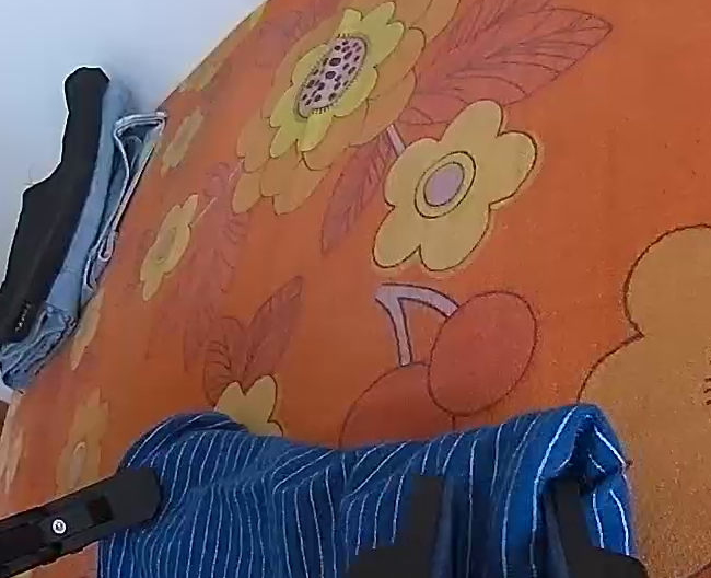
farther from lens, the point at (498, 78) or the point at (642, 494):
The point at (498, 78).
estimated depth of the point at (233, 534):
19.6 cm.
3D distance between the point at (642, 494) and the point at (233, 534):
12.3 cm.
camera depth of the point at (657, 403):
13.8 cm.
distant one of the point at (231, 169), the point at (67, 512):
The point at (231, 169).
